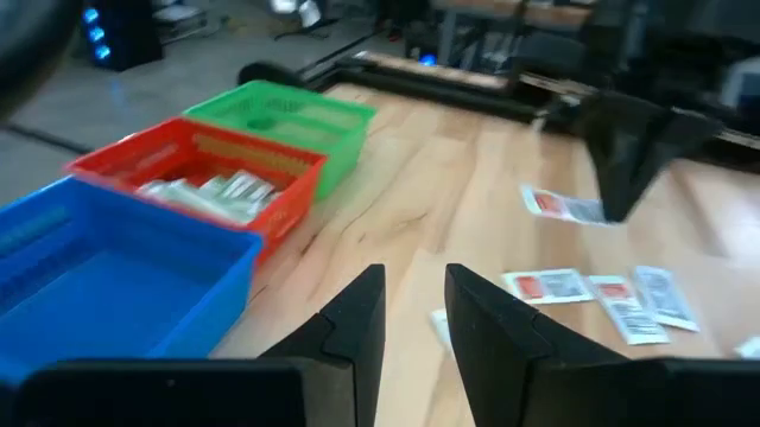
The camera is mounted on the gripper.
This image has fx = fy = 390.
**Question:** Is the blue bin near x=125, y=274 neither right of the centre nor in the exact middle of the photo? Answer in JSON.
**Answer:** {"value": "yes"}

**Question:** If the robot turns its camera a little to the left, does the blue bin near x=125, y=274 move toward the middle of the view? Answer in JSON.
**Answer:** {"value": "yes"}

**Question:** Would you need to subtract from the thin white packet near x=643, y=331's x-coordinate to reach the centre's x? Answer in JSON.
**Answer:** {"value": "yes"}

